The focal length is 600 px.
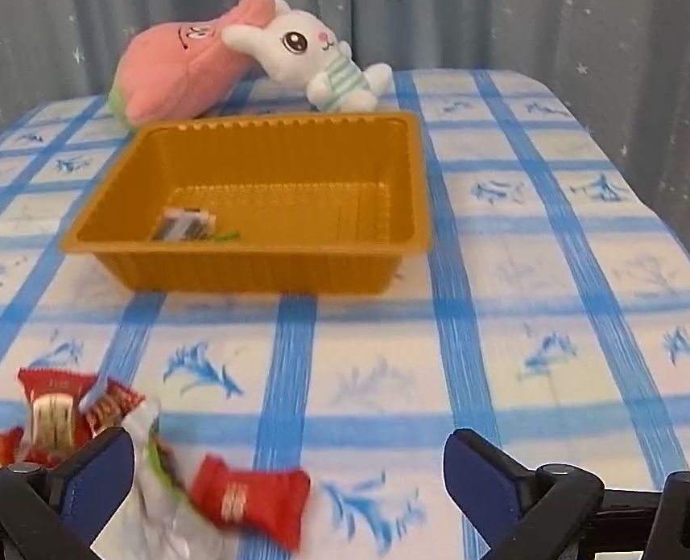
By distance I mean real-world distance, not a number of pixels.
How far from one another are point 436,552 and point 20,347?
0.336 meters

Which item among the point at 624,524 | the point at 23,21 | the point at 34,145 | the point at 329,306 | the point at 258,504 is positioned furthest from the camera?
the point at 23,21

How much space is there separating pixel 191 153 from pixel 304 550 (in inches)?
16.02

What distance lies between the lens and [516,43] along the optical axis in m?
0.895

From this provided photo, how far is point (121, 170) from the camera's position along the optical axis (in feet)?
1.623

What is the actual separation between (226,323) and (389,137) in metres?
0.238

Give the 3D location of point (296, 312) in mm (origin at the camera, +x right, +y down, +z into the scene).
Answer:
(-35, 24, 437)

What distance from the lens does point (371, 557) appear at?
281 millimetres

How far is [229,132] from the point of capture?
556 millimetres

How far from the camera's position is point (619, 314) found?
0.418m

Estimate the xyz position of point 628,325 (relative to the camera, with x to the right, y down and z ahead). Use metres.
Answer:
(0.209, 0.032, 0.407)

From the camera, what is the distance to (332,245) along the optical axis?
39.7 centimetres

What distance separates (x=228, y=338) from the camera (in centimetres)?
41.8

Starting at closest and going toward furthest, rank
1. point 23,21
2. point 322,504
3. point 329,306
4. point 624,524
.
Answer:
point 624,524
point 322,504
point 329,306
point 23,21

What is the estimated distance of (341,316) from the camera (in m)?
0.431

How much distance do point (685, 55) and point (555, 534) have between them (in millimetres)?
1131

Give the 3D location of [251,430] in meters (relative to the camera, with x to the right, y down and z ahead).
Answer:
(-0.055, 0.091, 0.351)

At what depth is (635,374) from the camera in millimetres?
369

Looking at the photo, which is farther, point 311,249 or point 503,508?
point 311,249

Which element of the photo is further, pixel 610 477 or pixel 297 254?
pixel 297 254

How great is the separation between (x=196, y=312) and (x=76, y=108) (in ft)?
1.905

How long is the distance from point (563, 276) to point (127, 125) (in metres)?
0.541
